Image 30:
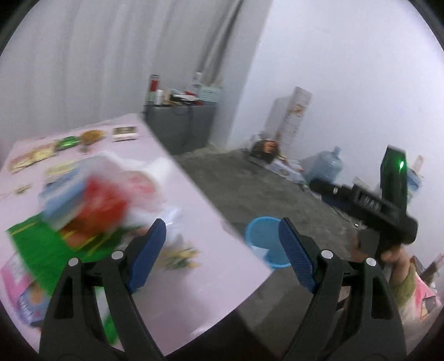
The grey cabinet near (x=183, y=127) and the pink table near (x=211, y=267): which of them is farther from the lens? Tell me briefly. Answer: It's the grey cabinet.
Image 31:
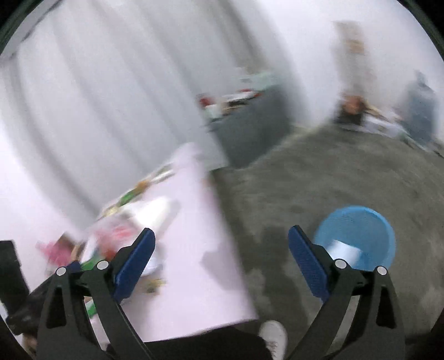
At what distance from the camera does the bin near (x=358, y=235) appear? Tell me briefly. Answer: It's about 43.0 centimeters away.
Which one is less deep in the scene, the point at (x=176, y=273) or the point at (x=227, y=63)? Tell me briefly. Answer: That's the point at (x=176, y=273).
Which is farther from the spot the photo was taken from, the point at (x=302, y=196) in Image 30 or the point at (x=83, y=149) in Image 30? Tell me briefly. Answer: It's the point at (x=302, y=196) in Image 30.
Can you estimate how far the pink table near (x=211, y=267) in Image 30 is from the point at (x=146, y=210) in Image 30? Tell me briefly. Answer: That's roughly 12.1 centimeters.
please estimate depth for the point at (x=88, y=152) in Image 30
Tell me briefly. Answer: The point at (x=88, y=152) in Image 30 sits about 34.6 centimeters away.
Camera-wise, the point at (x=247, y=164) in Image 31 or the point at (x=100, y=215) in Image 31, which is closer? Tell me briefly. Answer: The point at (x=100, y=215) in Image 31 is the nearer one.
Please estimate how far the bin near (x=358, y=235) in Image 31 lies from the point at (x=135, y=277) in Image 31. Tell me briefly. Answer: ~65.0 centimeters
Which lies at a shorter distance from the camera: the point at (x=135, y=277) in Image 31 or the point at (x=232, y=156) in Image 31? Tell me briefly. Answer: I'd say the point at (x=135, y=277) in Image 31.
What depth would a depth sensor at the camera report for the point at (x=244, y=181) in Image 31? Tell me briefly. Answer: I'd estimate 114.5 centimeters.
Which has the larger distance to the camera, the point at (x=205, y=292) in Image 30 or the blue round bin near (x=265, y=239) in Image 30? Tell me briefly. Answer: Farther: the blue round bin near (x=265, y=239) in Image 30
